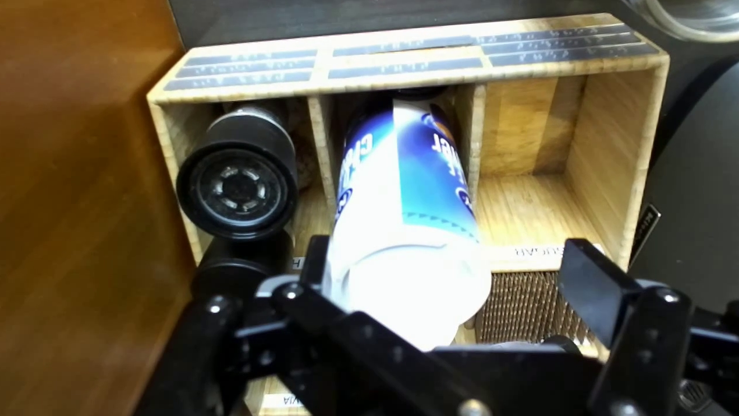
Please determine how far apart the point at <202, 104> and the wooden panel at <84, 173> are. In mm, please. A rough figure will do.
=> 108 millimetres
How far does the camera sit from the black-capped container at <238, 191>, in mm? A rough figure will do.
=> 221 millimetres
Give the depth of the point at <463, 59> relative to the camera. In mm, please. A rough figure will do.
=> 254 millimetres
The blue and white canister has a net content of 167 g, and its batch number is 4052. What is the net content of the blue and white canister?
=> 167 g
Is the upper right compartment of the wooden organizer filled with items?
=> No, it's empty.
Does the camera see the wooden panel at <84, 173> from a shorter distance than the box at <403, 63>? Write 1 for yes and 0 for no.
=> 1
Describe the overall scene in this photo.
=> A light wooden organizer with several compartments sits beside a brown wooden surface, with dark labels along its top edge. One compartment holds a black-capped container, another holds a blue and white canister, and one is empty. Black gripper parts reach in from the bottom of the view.
